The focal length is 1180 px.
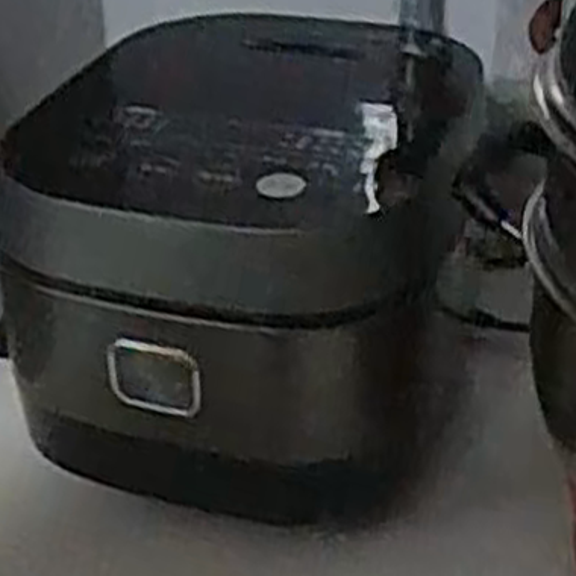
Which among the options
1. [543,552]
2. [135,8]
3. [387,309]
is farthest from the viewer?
[135,8]

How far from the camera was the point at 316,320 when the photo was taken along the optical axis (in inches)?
23.68

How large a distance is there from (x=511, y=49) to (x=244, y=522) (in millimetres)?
460

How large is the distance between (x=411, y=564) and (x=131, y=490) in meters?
0.172

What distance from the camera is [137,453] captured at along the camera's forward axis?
2.264 feet

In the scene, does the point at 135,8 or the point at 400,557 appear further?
the point at 135,8

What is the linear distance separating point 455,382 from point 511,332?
0.193 feet

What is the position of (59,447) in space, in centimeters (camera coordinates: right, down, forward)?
(-14.0, 9.8, 72.4)

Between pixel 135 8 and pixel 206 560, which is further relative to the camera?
pixel 135 8

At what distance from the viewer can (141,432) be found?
67.4 cm

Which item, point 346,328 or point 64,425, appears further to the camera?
point 64,425

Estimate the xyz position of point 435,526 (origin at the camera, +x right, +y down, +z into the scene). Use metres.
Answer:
(0.086, 0.140, 0.703)

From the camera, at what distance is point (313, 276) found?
0.592 m

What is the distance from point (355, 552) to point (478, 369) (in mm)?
260

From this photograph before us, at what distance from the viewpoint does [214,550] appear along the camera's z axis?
711 millimetres

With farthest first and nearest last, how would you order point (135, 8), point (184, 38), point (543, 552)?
1. point (135, 8)
2. point (184, 38)
3. point (543, 552)

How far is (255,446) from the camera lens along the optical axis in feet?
2.141

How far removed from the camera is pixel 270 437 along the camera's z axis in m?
0.647

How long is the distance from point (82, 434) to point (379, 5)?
482mm

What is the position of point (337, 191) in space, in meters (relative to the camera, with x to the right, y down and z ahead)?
(0.027, -0.052, 0.644)

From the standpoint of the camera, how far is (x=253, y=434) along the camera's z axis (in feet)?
2.126

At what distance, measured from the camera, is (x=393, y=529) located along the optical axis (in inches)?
27.70

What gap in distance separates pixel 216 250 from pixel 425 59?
0.965 feet
